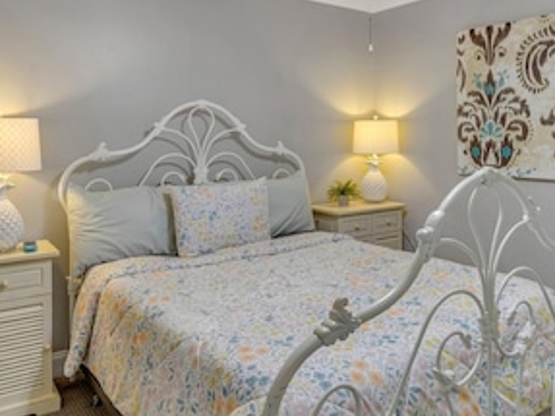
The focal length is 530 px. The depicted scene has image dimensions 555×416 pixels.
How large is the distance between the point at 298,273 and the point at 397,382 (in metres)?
1.12

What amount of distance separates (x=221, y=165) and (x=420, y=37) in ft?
6.05

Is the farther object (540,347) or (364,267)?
(364,267)

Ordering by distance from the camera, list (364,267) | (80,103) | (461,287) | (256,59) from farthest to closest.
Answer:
(256,59)
(80,103)
(364,267)
(461,287)

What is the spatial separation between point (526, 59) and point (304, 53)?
1.67m

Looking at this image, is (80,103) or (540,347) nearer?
(540,347)

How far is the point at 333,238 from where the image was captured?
11.2ft

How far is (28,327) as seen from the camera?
2846mm

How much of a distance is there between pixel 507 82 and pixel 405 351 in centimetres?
236

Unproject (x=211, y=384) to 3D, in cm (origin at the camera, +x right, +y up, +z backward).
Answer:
(-18, -51, -166)

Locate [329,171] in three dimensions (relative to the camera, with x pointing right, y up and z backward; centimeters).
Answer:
(45, 31, -431)

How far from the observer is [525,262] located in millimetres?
3444

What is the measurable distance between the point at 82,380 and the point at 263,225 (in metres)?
1.33

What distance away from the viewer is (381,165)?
4.44 m

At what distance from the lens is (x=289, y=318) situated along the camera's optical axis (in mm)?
2016

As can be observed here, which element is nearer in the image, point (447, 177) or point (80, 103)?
point (80, 103)

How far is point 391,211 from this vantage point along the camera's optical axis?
411 centimetres

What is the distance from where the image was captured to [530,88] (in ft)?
10.4

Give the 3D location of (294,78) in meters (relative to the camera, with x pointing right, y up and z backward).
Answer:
(0.15, 1.02, -4.04)

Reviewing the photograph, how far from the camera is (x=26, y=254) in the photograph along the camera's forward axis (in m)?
2.83

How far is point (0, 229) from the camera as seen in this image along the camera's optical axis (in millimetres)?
2814

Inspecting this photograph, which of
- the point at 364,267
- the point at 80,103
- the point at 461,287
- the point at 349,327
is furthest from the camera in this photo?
the point at 80,103

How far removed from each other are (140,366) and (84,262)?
40.0 inches
